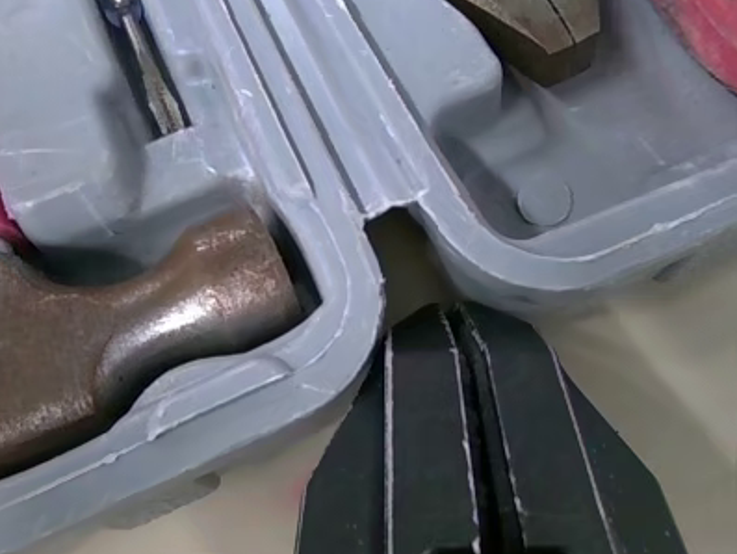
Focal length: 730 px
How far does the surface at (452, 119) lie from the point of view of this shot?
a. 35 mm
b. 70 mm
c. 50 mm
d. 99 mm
d. 99 mm
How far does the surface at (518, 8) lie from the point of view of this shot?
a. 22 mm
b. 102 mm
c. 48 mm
b. 102 mm
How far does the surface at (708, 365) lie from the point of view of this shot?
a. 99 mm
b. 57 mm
a. 99 mm
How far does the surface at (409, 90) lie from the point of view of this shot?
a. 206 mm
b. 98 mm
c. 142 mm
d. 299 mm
b. 98 mm
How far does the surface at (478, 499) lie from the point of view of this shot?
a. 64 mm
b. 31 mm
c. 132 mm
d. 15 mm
a. 64 mm
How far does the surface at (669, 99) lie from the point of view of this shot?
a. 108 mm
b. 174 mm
a. 108 mm
